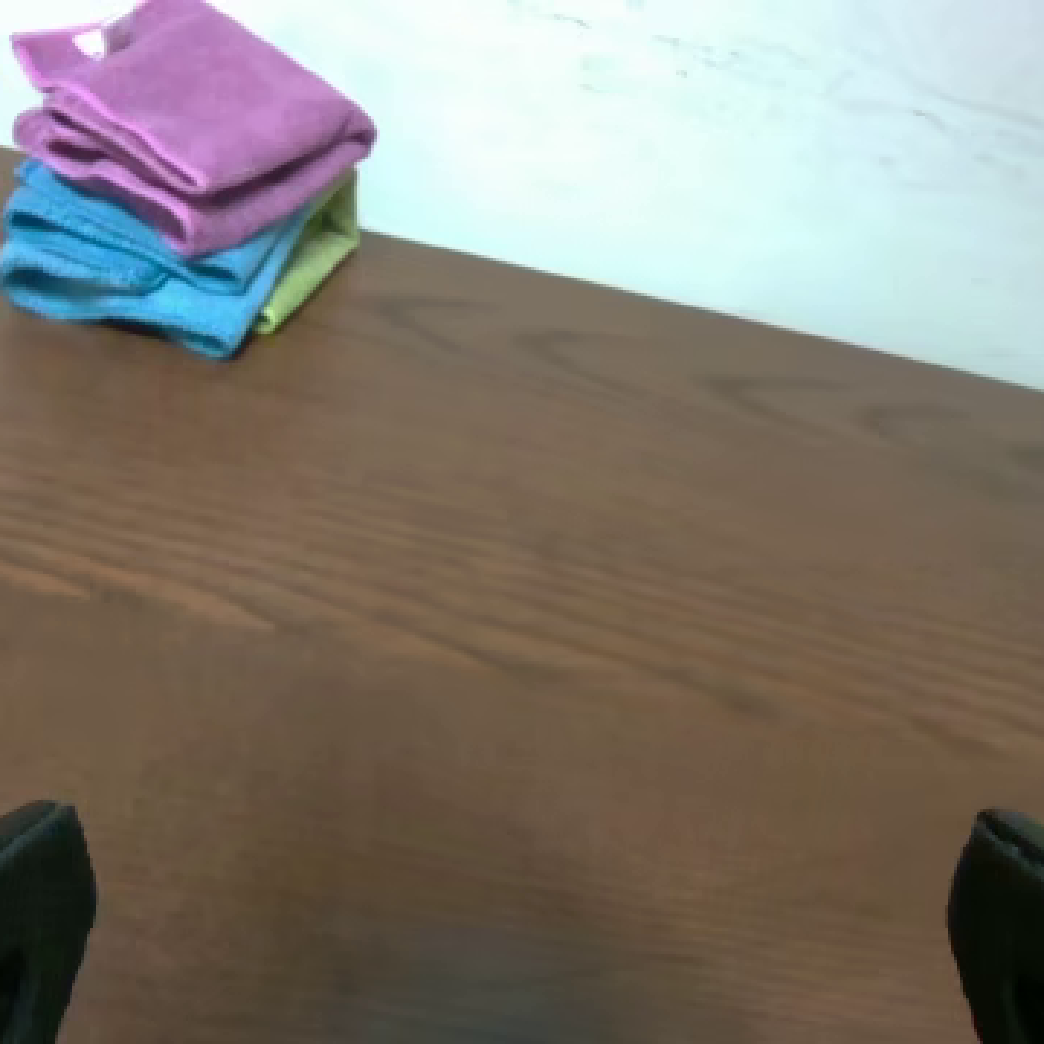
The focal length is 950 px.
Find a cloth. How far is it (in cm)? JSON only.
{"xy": [85, 271], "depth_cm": 41.8}
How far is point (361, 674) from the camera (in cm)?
31.4
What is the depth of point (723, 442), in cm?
49.2
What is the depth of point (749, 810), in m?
0.307
